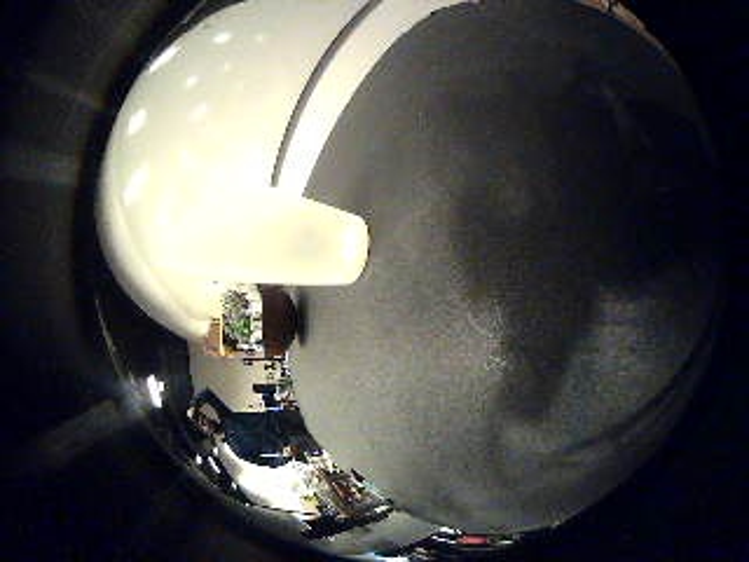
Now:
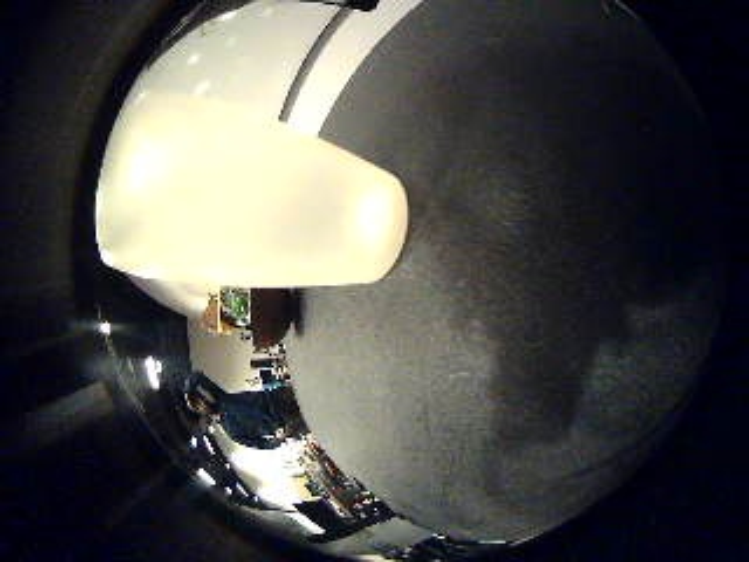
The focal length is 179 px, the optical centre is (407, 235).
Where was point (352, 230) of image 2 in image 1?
[336, 251]
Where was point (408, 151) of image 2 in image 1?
[370, 201]
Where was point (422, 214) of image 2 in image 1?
[375, 240]
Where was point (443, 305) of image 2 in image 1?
[384, 288]
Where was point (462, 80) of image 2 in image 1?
[398, 153]
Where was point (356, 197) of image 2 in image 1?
[337, 235]
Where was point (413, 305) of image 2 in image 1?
[372, 292]
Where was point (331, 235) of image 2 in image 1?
[326, 253]
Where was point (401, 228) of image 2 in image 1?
[364, 249]
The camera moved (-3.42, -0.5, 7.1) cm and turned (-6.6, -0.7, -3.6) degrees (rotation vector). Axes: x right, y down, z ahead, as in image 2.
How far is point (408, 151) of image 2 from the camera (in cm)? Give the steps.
Same point in image 1: (370, 201)
Lens distortion: small
Corrected for the turn = (370, 201) rotated by (6.6, 0.7, 3.6) degrees = (374, 177)
Disparity in x = 374 - 408 = -34 px
Pixels from centre = 374 - 407 = -33 px
Depth = (focal length × move right - pixels from centre × move ahead) / disparity = (179 × (-3.42) - (-33) × 7.1) / (-34) = (-612.18 - (-234.3)) / (-34) = -377.88 / (-34) = 11.1 cm
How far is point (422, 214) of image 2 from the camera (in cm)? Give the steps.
Same point in image 1: (375, 240)
Lens distortion: small
Corrected for the turn = (375, 240) rotated by (6.6, 0.7, 3.6) degrees = (378, 217)
Disparity in x = 378 - 422 = -44 px
Pixels from centre = 378 - 407 = -29 px
Depth = (focal length × move right - pixels from centre × move ahead) / disparity = (179 × (-3.42) - (-29) × 7.1) / (-44) = (-612.18 - (-205.9)) / (-44) = -406.28 / (-44) = 9.2 cm
